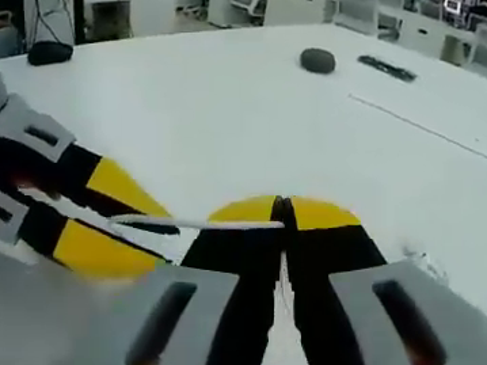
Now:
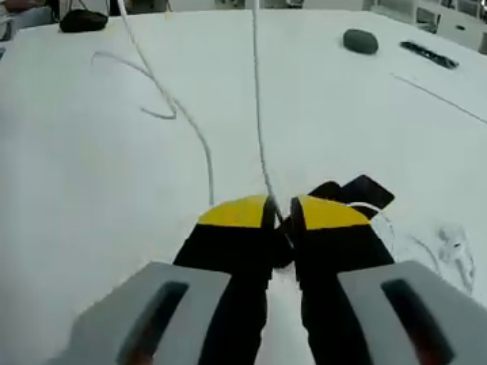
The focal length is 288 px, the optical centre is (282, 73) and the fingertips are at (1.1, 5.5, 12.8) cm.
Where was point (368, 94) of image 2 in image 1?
[323, 118]
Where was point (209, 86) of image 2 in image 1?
[172, 120]
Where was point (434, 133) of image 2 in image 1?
[388, 154]
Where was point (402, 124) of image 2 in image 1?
[356, 147]
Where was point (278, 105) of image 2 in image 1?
[237, 136]
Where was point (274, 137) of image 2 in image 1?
[235, 171]
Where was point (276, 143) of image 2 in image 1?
[236, 177]
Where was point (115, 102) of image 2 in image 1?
[90, 138]
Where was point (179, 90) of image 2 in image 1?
[145, 125]
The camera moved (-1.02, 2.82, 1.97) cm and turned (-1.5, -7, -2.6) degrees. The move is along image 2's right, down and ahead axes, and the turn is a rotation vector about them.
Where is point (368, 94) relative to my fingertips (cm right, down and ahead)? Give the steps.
Same point in image 1: (323, 118)
Lens distortion: small
Without the rotation = (323, 118) rotated by (1.5, 7, 2.6) degrees = (357, 114)
Disparity in y = 114 - 94 = 20 px
Pixels from centre = 114 - 73 = 41 px
Depth = (focal length · move down - pixels from centre · move ahead) / disparity = (288 · 2.82 - 41 · 1.97) / 20 = (812.16 - 80.77) / 20 = 731.39 / 20 = 36.6 cm
Right of the camera ≈ 11.2 cm
Down from the camera ≈ 2.7 cm
From the fingertips = (right, down, depth) - fingertips = (11.2, 2.7, 36.6) - (1.1, 5.5, 12.8) = (10.1, -2.8, 23.8) cm
If I closed now, would that point be between the fingertips? no
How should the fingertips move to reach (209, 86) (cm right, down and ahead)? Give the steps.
Same point in image 1: (172, 120)
Lens distortion: too large to triangulate
Depth ≈ 32.5 cm
Right of the camera ≈ -8.5 cm
Down from the camera ≈ 1.5 cm
From the fingertips = (right, down, depth) - fingertips = (-8.5, 1.5, 32.5) - (1.1, 5.5, 12.8) = (-9.6, -4.0, 19.7) cm
If I closed now, would that point be between the fingertips? no
